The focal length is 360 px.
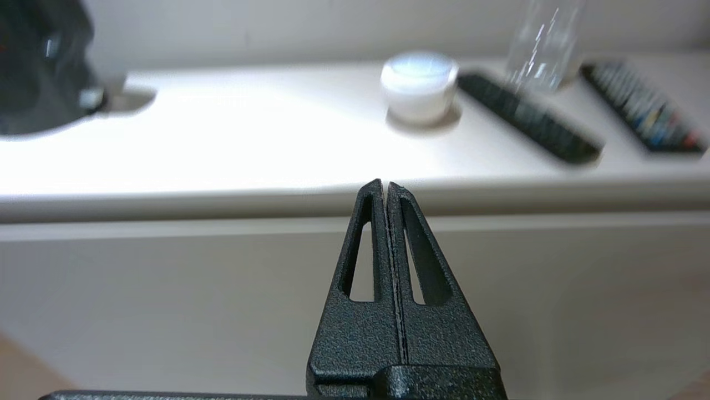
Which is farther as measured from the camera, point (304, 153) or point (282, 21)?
point (282, 21)

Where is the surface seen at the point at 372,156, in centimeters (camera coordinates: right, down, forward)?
(1.6, -4.6, 33.9)

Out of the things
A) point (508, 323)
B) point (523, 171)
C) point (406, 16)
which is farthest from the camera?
point (406, 16)

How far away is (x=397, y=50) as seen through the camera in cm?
54.8

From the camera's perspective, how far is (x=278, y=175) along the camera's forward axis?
0.326m

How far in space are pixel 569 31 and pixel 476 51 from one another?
0.514ft

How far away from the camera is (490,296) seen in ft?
1.266

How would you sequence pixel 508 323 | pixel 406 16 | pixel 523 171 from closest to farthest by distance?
pixel 523 171 → pixel 508 323 → pixel 406 16

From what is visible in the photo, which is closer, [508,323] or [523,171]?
[523,171]

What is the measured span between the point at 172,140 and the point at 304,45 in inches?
10.62

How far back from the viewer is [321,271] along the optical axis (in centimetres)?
37.4

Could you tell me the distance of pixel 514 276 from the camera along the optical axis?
36.3cm

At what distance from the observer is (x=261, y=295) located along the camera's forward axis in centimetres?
40.3

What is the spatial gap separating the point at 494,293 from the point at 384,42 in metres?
0.388

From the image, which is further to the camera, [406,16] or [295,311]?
[406,16]

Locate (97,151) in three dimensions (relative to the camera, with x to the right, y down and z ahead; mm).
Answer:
(-268, -55, 370)

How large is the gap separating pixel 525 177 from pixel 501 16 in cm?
32.3

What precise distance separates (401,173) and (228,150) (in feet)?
0.570

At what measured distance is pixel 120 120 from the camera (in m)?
0.415

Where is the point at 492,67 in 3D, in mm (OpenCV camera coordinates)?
(192, -194, 505)

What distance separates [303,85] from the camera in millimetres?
445

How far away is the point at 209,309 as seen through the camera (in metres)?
0.424

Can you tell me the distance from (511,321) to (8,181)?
1.779 ft
